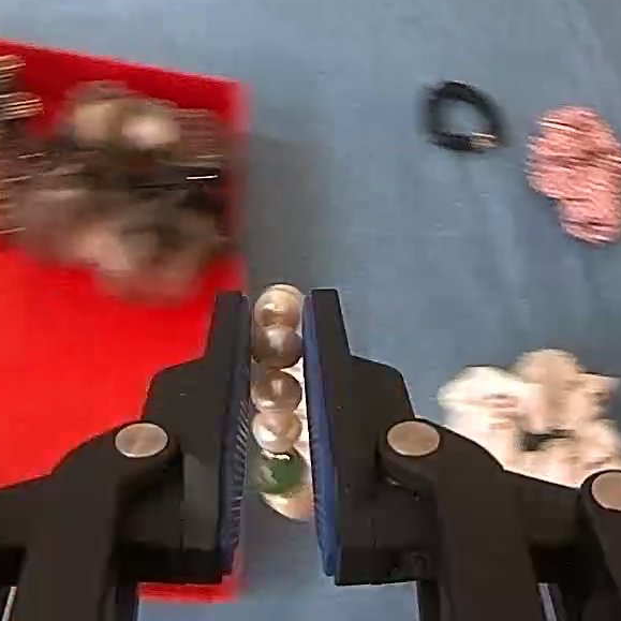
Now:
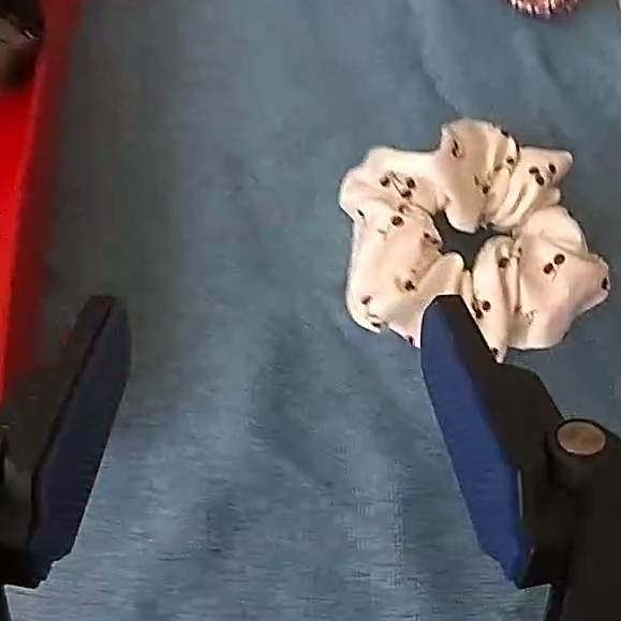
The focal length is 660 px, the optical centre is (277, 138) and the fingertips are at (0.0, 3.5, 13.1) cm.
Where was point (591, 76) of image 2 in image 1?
[620, 300]
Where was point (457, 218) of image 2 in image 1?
[534, 425]
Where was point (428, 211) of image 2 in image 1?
[514, 420]
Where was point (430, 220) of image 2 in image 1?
[516, 426]
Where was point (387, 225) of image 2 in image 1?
[489, 431]
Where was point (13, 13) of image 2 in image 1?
[210, 211]
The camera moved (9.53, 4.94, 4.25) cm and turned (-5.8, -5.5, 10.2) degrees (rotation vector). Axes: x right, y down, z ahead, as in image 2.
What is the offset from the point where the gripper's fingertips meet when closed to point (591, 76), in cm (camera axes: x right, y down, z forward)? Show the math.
In image 1: (620, 300)
Lens distortion: too large to triangulate
Depth ≈ 28.4 cm
Right of the camera ≈ 14.8 cm
Down from the camera ≈ -2.9 cm
Offset = (right, down, depth) - fingertips = (14.8, -2.9, 28.4) - (0.0, 3.5, 13.1) = (14.8, -6.4, 15.3) cm
If I closed now, would that point be between the fingertips? no
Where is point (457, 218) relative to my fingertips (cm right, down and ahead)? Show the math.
In image 1: (534, 425)
Lens distortion: too large to triangulate
Depth ≈ 20.2 cm
Right of the camera ≈ 5.7 cm
Down from the camera ≈ 2.5 cm
Offset = (right, down, depth) - fingertips = (5.7, 2.5, 20.2) - (0.0, 3.5, 13.1) = (5.7, -1.0, 7.1) cm
If I closed now, would that point be between the fingertips? no
